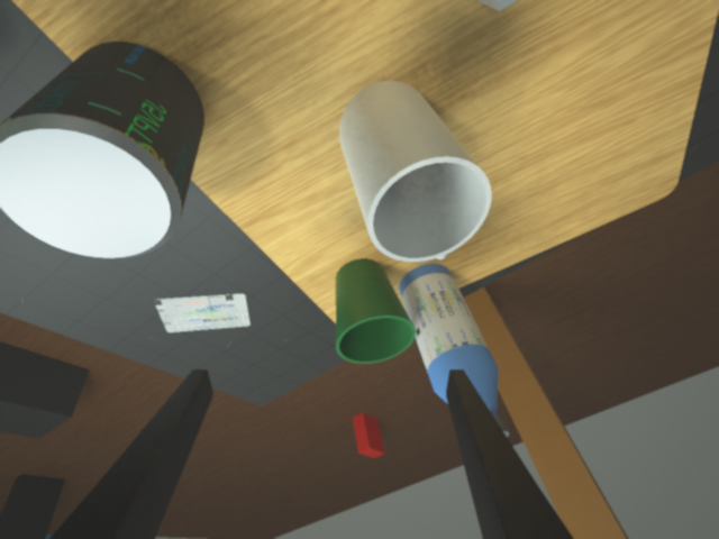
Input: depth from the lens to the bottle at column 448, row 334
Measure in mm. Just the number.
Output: 332
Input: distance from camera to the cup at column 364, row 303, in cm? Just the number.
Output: 31.9
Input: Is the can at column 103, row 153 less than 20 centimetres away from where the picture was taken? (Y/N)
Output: Y
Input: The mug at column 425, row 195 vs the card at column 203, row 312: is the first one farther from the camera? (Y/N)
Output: N
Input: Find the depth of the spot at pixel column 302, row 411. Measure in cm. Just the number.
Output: 254.5
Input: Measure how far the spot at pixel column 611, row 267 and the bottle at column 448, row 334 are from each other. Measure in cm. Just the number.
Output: 211.9
